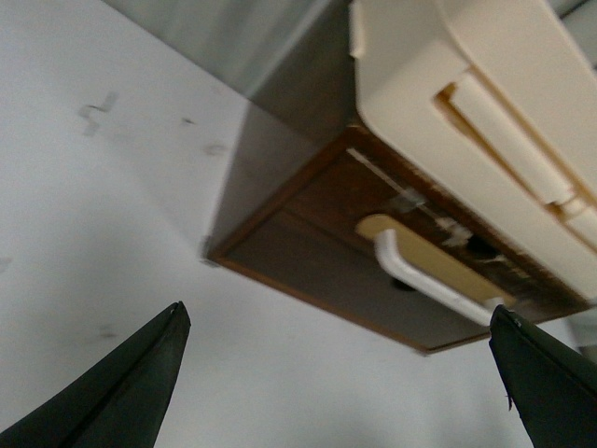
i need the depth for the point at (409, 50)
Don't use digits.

Eight inches.

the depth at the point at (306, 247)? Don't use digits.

Thirteen inches.

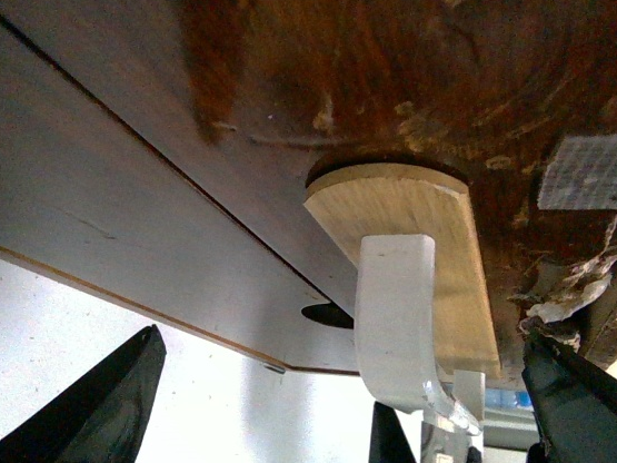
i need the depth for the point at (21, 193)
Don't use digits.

Four inches.

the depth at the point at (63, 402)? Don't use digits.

Three inches.

